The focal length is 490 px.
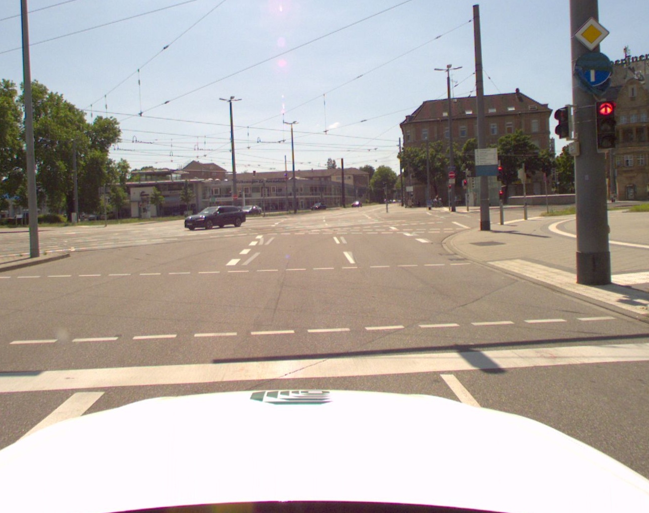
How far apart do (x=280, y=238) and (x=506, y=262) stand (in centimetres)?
1083

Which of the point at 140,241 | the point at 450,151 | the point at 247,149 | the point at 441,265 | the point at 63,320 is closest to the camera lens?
the point at 63,320

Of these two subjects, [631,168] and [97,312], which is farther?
[631,168]

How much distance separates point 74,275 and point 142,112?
11178mm

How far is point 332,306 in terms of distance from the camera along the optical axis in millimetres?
7446

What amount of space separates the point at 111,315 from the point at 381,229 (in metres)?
19.9

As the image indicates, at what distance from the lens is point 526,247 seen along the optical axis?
15182 millimetres

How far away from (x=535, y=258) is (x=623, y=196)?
83.5 meters

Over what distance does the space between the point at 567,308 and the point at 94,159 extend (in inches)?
2933

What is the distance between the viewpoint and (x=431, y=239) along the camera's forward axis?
65.2 ft

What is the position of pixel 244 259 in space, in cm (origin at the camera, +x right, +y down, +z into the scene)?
(-241, 6, 1421)

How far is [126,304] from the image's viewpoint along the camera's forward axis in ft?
25.3

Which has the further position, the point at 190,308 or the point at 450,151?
the point at 450,151

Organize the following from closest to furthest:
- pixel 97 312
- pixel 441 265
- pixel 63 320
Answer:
1. pixel 63 320
2. pixel 97 312
3. pixel 441 265

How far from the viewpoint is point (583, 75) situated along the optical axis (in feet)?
28.2

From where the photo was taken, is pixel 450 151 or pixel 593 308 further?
pixel 450 151

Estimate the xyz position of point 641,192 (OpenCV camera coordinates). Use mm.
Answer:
(50294, -10420, 82184)

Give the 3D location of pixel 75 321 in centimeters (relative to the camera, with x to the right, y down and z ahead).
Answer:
(-346, 88, 656)

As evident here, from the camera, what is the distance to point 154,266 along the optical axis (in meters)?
12.9

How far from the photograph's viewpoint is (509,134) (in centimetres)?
7882

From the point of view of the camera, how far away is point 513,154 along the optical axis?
76476mm

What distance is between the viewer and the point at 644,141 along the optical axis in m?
80.7

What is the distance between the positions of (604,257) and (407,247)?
605 cm
